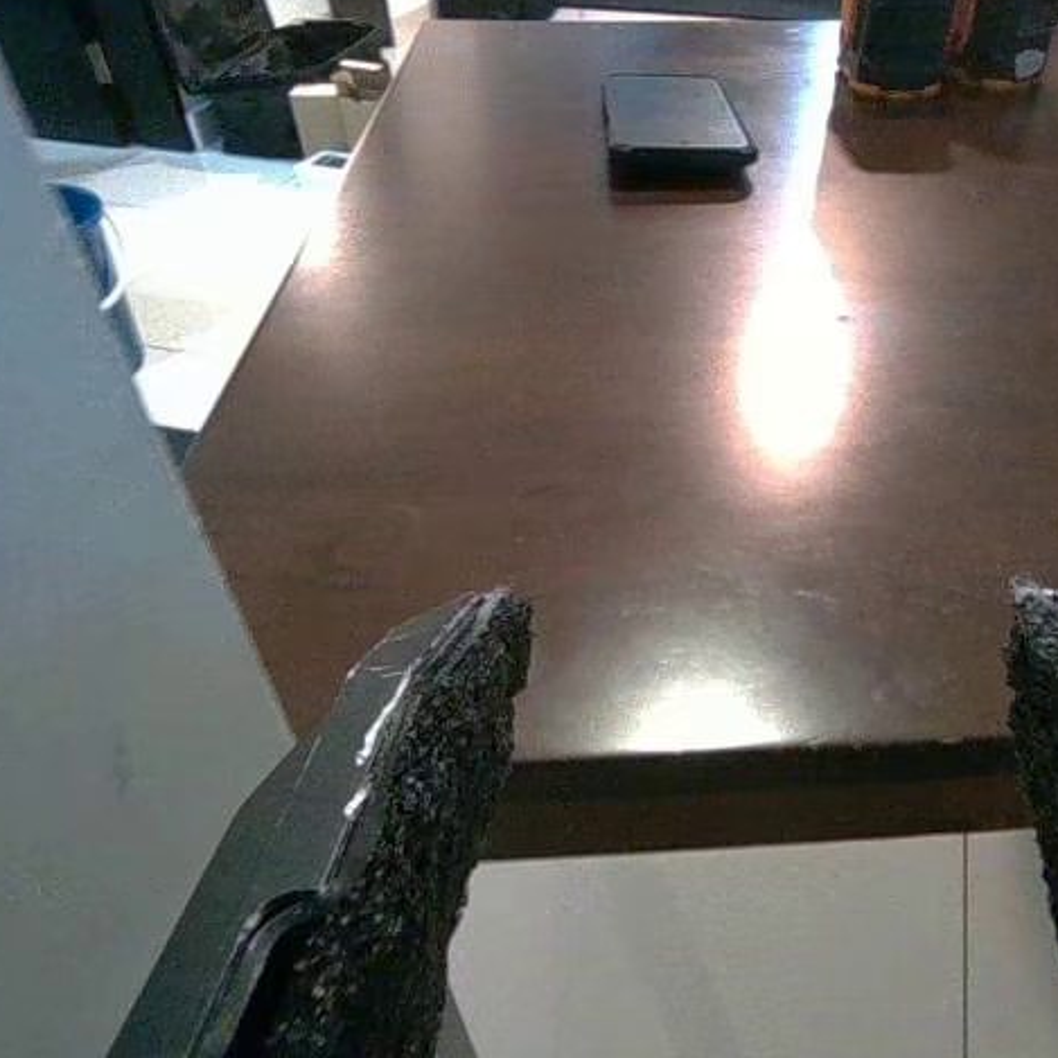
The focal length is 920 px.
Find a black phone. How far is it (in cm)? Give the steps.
Pixel: (671, 122)
Opposite edges: (605, 122), (741, 122)
Size in the image = 741 - 605 = 136 px
Physical size: about 7.0 cm
Distance = focal length * physical size / size in the image = 920 * 7.0 / 136 = 47.4 cm
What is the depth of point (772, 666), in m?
0.213
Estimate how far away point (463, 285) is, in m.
0.362
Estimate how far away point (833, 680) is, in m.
0.210
